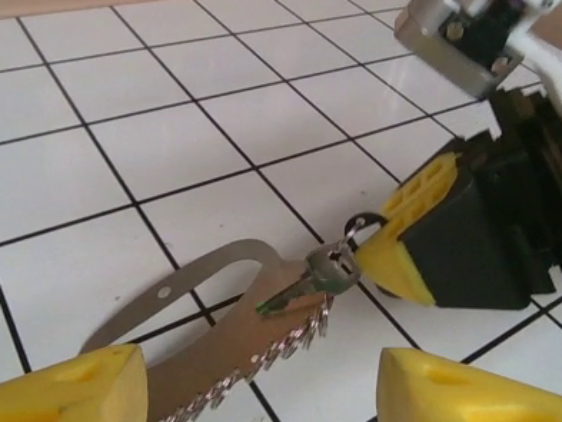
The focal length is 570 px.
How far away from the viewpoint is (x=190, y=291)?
345 millimetres

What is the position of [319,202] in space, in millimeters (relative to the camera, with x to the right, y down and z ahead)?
(28, -7, 425)

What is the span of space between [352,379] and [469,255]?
128mm

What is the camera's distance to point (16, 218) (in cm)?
36.1

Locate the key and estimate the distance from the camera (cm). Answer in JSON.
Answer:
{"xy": [321, 276], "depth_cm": 25.8}

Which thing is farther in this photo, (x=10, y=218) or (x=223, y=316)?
(x=10, y=218)

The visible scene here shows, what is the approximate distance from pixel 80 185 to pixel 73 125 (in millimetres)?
72

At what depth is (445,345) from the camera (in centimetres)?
35.1

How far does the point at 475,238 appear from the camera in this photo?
0.724 feet

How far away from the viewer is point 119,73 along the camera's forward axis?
50.4 centimetres

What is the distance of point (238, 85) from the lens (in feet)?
1.718

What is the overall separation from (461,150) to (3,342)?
0.250 metres

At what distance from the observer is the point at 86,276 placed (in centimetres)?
33.9

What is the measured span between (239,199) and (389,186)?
0.124 meters

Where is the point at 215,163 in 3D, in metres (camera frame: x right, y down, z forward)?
(-0.051, -0.037, 0.436)

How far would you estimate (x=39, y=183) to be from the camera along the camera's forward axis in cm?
38.7

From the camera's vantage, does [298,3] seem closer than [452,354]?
No
